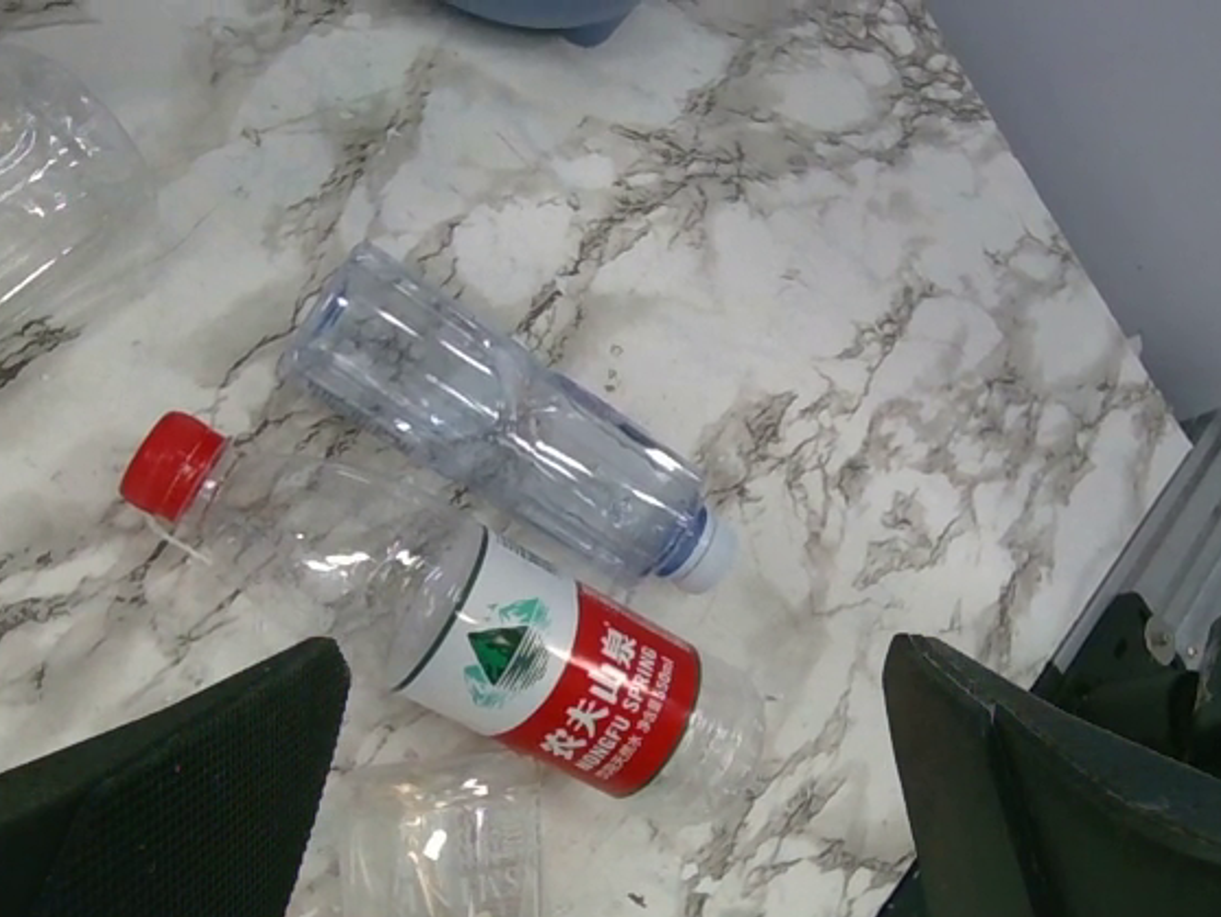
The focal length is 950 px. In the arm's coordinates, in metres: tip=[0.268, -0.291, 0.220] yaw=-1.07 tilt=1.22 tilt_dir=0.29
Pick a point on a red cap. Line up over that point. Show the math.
Red cap: at (182, 447)
Going straight down, the gripper lands at: (325, 746)
Gap right in the image ≈ -0.059 m
Gap up in the image ≈ 0.082 m
Image right, in the arm's axes = (cos(yaw), sin(yaw)) = (cos(-1.07), sin(-1.07)) = (0.480, -0.877)
Image up, in the arm's axes = (-sin(yaw), cos(yaw)) = (0.877, 0.480)
Move = gap right × image right + gap up × image up = -0.059 × (0.480, -0.877) + 0.082 × (0.877, 0.480) = (0.044, 0.091) m
Goal = tip + move = (0.268, -0.291) + (0.044, 0.091) = (0.312, -0.200) m
Length of the move = √(0.044² + 0.091²) = 0.101 m
Already lined up (within 0.02 m)? 0.101 ≥ 0.02, so no
